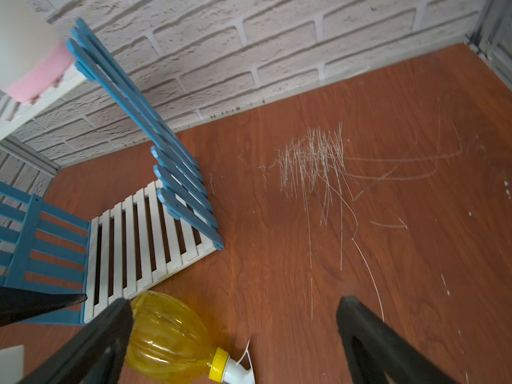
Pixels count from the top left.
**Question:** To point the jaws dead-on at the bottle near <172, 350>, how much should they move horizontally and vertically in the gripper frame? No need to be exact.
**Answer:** 8 cm left, then 20 cm down

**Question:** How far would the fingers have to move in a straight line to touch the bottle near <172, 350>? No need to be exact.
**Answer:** ~23 cm

